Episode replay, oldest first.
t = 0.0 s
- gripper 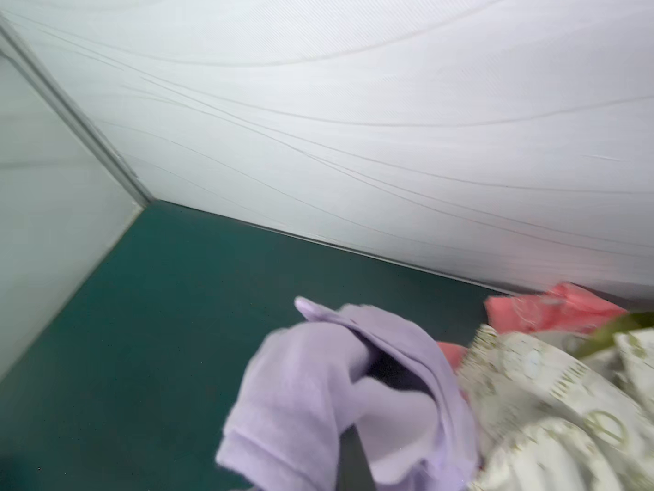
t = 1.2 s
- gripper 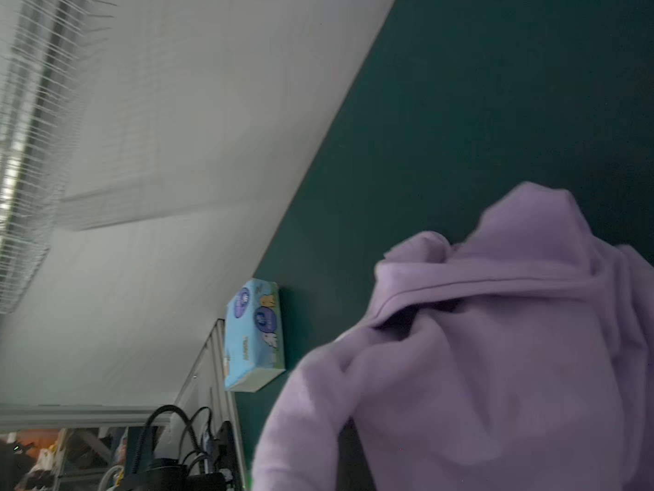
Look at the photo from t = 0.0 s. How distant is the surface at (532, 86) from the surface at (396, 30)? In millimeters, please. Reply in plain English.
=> I'd say 130 mm.
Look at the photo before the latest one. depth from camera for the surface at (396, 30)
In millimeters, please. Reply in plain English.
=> I'd say 291 mm.
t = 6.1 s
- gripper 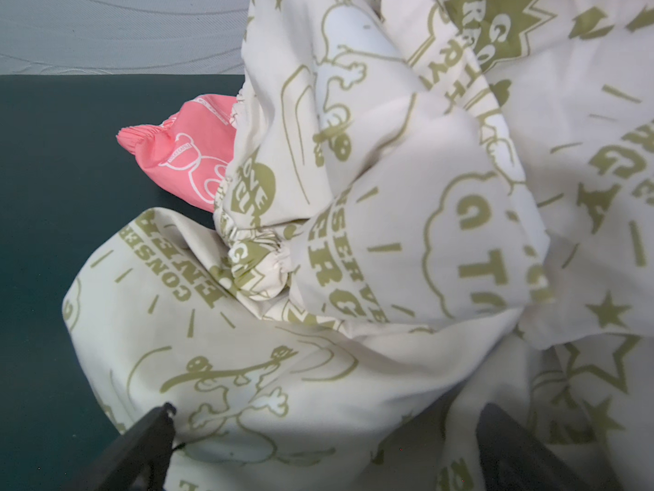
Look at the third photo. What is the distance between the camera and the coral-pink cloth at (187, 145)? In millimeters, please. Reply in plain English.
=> Approximately 235 mm.
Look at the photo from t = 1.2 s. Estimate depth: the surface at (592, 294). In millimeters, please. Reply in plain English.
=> Roughly 153 mm.
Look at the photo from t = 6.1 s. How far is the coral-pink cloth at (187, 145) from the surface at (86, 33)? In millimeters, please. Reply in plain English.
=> That's roughly 311 mm.
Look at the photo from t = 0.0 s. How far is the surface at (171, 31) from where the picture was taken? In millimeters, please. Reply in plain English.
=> 380 mm.
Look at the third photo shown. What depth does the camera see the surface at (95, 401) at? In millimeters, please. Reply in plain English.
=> The depth is 169 mm.
